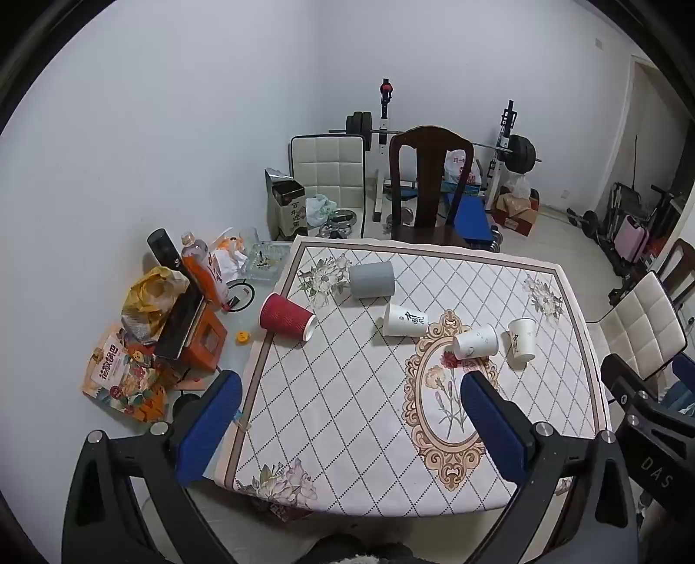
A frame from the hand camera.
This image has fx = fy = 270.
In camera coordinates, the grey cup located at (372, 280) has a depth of 61.6 cm.
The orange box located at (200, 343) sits 49.9 cm from the camera.
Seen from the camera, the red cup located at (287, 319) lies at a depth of 55.7 cm.
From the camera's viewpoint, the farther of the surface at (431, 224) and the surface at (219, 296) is the surface at (431, 224).
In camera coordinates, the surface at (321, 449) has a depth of 44.4 cm.
